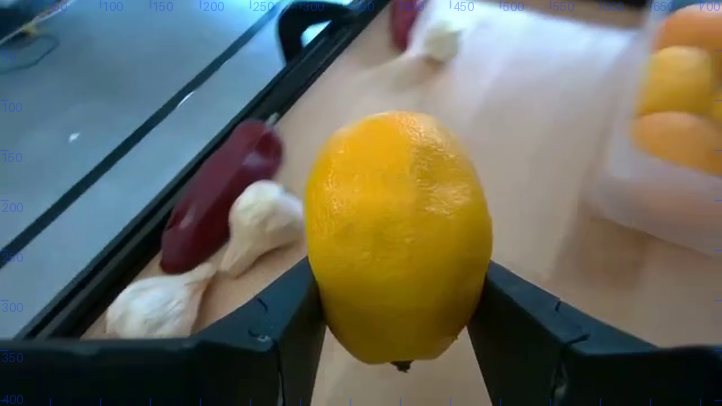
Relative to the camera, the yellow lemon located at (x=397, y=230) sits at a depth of 7.8 centimetres.
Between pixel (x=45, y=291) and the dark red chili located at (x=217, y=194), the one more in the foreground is the dark red chili located at (x=217, y=194).
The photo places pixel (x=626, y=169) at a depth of 20.2 centimetres.
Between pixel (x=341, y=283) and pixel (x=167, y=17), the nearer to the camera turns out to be pixel (x=341, y=283).
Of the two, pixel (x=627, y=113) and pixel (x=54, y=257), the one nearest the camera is pixel (x=627, y=113).
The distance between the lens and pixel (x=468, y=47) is 34.5 centimetres.
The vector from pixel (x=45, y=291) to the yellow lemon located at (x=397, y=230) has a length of 162.3 centimetres.
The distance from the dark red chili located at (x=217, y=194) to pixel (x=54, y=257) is 148.6 centimetres.
